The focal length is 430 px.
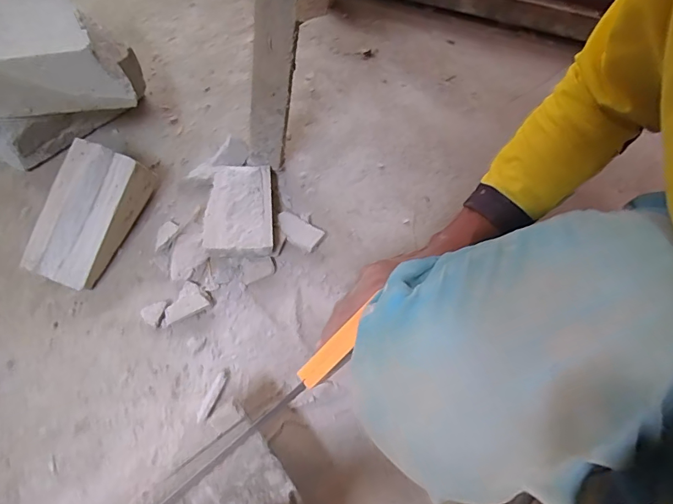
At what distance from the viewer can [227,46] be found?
0.854m

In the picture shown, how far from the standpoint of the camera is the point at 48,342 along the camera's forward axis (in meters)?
0.549

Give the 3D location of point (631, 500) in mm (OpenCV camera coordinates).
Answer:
(186, 158, 300)

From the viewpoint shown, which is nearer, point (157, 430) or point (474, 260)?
point (474, 260)

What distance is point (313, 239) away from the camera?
0.659m

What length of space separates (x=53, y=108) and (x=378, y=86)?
58.5 centimetres

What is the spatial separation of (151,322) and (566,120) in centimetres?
54.6

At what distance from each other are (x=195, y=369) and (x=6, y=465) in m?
0.232

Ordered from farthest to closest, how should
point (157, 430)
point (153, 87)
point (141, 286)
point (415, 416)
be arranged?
point (153, 87) > point (141, 286) > point (157, 430) > point (415, 416)

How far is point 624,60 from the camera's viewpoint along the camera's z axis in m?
0.353

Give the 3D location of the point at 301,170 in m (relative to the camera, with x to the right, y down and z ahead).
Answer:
(-0.063, -0.142, 0.734)

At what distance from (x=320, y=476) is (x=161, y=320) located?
288mm

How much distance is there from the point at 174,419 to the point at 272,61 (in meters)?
0.484

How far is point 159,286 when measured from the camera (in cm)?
60.6

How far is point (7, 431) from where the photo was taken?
49.5 centimetres

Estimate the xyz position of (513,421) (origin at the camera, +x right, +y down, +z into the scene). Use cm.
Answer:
(8.2, 8.0, 21.5)

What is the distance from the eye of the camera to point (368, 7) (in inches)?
36.67

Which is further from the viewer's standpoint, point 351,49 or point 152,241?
point 351,49

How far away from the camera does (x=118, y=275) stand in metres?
0.601

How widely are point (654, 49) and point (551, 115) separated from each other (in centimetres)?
10.5

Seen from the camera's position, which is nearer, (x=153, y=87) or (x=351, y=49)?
(x=153, y=87)

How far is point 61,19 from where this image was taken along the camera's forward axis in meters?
0.537

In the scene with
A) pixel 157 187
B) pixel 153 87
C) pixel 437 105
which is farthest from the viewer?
pixel 437 105
